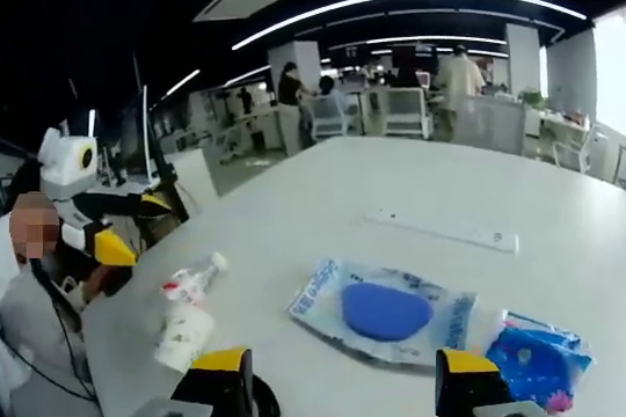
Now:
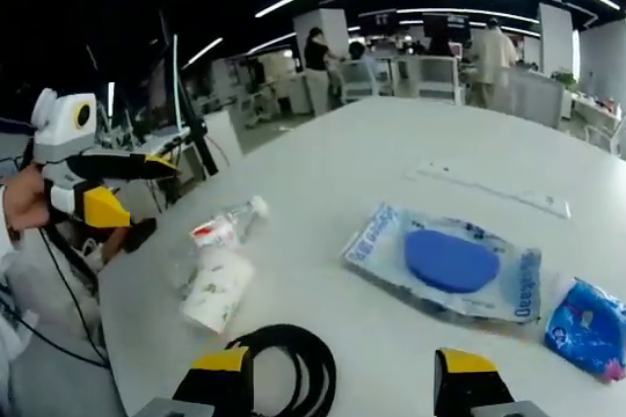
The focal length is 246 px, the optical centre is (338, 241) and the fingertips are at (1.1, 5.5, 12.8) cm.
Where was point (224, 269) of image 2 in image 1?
[187, 322]
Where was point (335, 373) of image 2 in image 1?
[279, 413]
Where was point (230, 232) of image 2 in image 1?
[193, 286]
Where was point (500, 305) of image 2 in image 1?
[426, 351]
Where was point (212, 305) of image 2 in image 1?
[179, 352]
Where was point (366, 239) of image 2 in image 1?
[308, 294]
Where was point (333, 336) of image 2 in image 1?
[278, 381]
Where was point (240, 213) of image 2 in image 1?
[202, 269]
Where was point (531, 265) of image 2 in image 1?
[463, 311]
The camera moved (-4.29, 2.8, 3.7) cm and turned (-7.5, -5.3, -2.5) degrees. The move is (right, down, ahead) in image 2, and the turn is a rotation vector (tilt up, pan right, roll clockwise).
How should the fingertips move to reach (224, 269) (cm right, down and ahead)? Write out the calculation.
Same point in image 1: (187, 322)
Lens distortion: too large to triangulate
Estimated depth ≈ 22.5 cm
Right of the camera ≈ -11.4 cm
Down from the camera ≈ 2.8 cm
Offset = (right, down, depth) − fingertips = (-11.4, 2.8, 22.5) − (1.1, 5.5, 12.8) = (-12.5, -2.7, 9.7) cm
Between the fingers? no
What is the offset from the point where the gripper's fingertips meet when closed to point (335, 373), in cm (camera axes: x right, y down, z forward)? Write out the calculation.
Same point in image 1: (279, 413)
Lens distortion: too large to triangulate
Estimated depth ≈ 18.1 cm
Right of the camera ≈ -0.2 cm
Down from the camera ≈ 10.8 cm
Offset = (right, down, depth) − fingertips = (-0.2, 10.8, 18.1) − (1.1, 5.5, 12.8) = (-1.3, 5.3, 5.3) cm
Between the fingers? no
